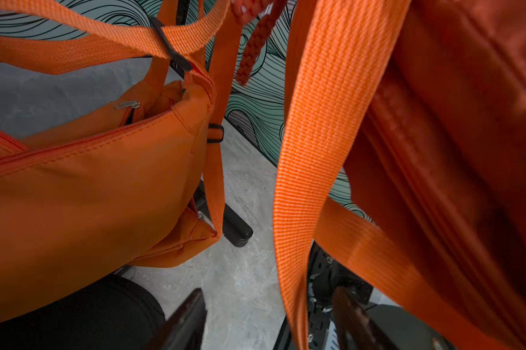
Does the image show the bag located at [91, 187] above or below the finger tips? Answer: above
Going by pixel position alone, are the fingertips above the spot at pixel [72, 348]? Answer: yes
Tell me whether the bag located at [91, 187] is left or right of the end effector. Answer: left
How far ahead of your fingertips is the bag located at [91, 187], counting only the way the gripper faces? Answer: about 3.0 in
